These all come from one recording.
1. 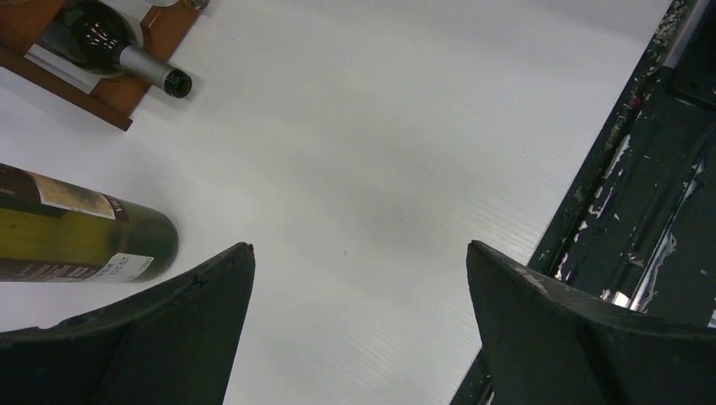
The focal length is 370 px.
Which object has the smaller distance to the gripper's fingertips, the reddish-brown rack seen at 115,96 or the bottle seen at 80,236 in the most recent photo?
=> bottle
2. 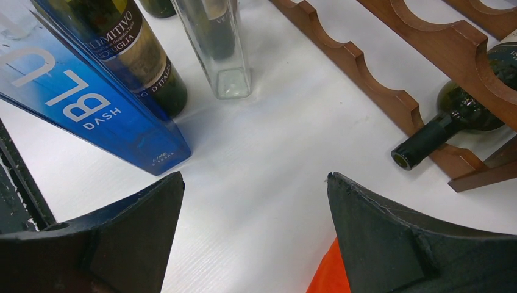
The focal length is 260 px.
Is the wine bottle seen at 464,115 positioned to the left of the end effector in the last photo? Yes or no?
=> no
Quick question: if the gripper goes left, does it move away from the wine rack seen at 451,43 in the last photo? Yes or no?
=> yes
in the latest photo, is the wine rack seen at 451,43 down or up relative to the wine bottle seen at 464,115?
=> up
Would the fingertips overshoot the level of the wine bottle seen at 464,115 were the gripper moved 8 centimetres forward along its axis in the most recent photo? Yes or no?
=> no
